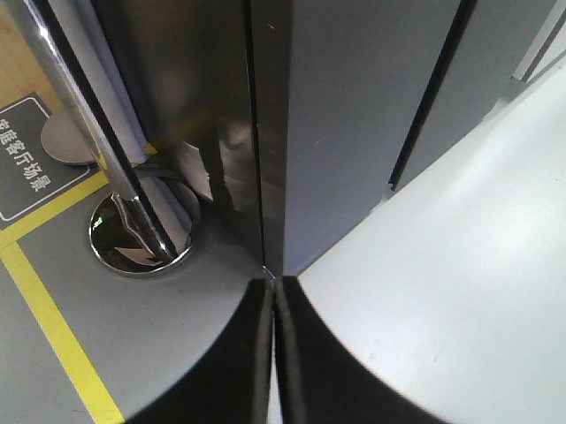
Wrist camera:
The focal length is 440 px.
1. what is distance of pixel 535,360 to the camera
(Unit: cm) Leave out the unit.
101.2
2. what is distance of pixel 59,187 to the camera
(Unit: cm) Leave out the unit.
134.4
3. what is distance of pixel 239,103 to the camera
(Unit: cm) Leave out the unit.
66.4
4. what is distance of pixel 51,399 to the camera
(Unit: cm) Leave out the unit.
104.3
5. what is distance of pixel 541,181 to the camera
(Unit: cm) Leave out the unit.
127.9
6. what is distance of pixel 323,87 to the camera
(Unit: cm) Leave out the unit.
60.7
